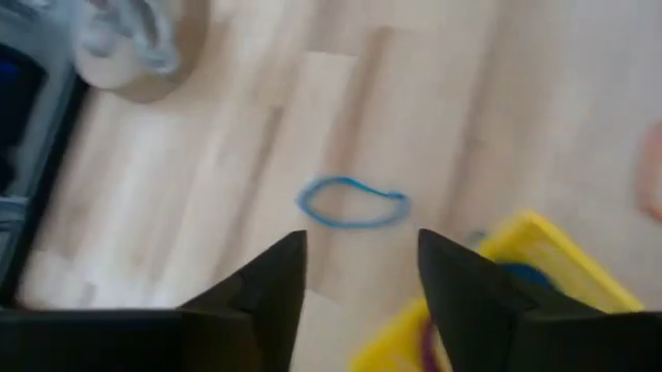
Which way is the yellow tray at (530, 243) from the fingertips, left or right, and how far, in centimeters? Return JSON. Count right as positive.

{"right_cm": 8.3}

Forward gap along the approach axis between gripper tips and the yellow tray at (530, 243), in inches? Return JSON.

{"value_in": 1.7}

